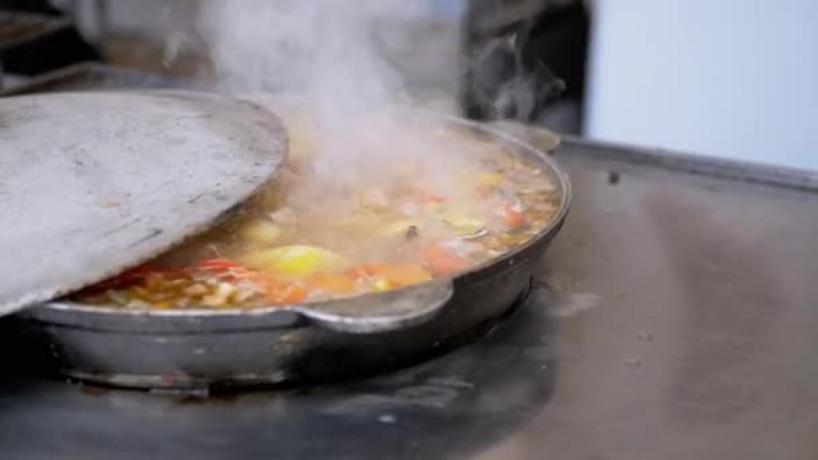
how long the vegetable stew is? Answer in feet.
1.4
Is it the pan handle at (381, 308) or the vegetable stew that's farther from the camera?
vegetable stew
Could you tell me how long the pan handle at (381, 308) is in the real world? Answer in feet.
0.4
